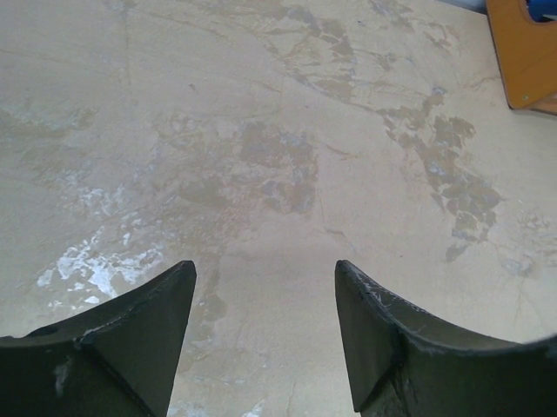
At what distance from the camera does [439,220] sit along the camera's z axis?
0.343 m

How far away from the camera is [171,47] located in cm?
29.6

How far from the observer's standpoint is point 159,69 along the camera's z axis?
287mm

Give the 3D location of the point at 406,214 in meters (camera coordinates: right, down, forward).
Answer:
(0.121, 0.003, 0.331)

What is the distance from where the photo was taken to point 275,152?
0.302 meters

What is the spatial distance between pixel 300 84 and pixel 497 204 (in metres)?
0.256

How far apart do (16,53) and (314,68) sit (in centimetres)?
25.0

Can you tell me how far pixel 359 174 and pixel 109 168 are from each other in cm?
21.6

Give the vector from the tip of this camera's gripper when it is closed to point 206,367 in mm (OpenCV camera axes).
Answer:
(-46, 86, 92)

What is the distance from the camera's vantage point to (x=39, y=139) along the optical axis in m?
0.243

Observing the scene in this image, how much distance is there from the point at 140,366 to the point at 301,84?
298 millimetres

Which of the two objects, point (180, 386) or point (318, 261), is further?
point (318, 261)

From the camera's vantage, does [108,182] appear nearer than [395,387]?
No

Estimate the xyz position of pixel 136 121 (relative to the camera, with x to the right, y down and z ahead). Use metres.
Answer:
(-0.117, -0.072, 0.269)

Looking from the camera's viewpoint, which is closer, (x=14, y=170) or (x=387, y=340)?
(x=387, y=340)

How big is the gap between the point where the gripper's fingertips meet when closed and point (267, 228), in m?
0.134

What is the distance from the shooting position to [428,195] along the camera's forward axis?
34.7 cm

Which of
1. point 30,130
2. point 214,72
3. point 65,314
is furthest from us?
point 214,72

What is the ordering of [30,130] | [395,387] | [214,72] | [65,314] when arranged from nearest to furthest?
[395,387] → [65,314] → [30,130] → [214,72]

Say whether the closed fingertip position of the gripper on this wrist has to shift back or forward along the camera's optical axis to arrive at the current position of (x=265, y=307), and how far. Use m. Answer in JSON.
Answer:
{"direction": "forward", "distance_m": 0.117}

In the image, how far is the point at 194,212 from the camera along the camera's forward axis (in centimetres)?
26.6

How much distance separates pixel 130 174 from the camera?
0.257m

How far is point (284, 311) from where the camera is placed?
0.269m

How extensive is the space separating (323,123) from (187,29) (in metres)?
0.151

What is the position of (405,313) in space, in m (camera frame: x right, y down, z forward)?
(0.031, 0.026, 0.087)

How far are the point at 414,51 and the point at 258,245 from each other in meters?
0.304

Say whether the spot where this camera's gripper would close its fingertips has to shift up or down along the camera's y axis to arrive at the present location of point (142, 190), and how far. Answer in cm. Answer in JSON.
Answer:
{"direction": "up", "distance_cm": 4.1}
